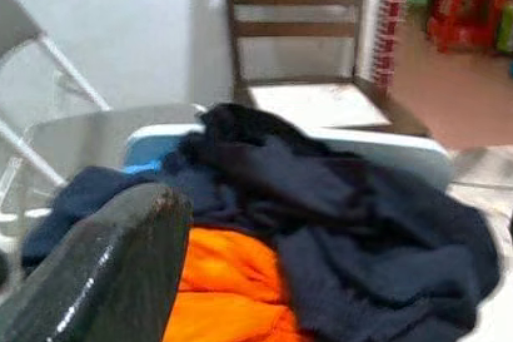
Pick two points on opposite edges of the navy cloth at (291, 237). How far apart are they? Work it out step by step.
True size ≈ 29.0 cm
Endpoints: (163, 167), (465, 332)
Size in pixels = √((465 - 163)² + (332 - 167)²) = 344 px
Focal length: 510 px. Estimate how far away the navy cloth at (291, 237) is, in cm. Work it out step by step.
Distance = focal length · true size / size in pixels = 510 · 29.0 / 344 = 43.0 cm
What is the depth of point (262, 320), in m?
0.374
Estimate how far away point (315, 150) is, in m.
0.490
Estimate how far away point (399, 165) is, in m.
0.586
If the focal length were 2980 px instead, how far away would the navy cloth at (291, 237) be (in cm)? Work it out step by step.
Distance = focal length · true size / size in pixels = 2980 · 29.0 / 344 = 251.2 cm
